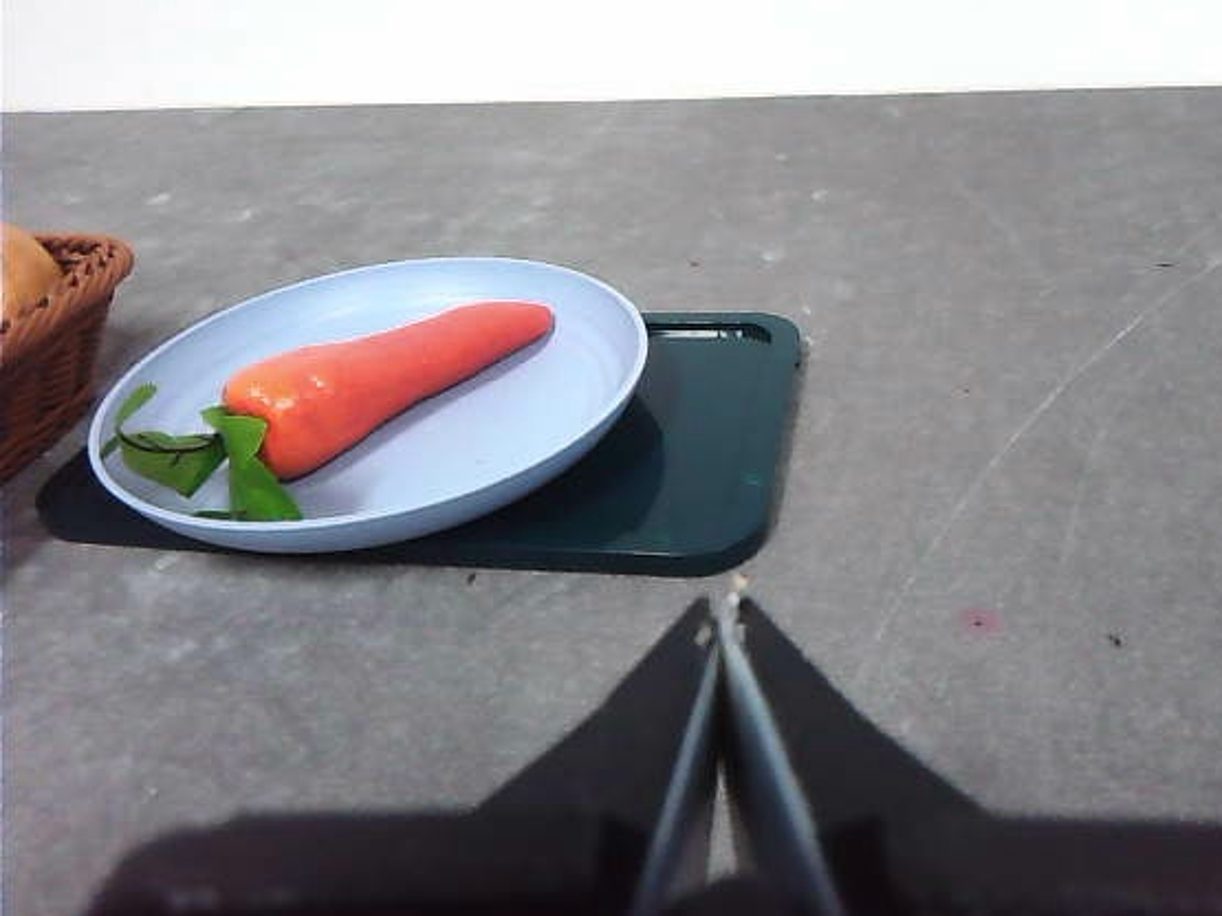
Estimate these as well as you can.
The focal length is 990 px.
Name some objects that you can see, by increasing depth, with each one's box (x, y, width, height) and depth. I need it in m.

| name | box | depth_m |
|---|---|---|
| orange carrot | [222, 302, 331, 178] | 0.346 |
| dark green tray | [37, 313, 764, 264] | 0.356 |
| white oval plate | [88, 258, 559, 295] | 0.377 |
| brown wicker basket | [0, 233, 134, 249] | 0.385 |
| bread roll | [0, 225, 62, 96] | 0.391 |

